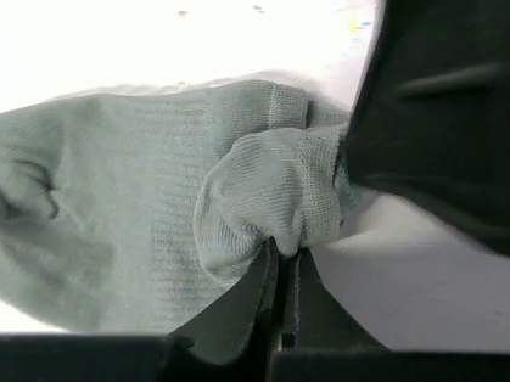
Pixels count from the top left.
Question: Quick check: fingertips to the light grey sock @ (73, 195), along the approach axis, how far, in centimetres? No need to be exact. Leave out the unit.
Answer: 2

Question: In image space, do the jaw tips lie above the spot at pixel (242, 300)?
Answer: yes

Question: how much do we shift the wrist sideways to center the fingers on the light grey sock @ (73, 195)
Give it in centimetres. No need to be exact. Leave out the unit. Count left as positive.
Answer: 8

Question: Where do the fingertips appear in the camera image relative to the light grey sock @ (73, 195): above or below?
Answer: below

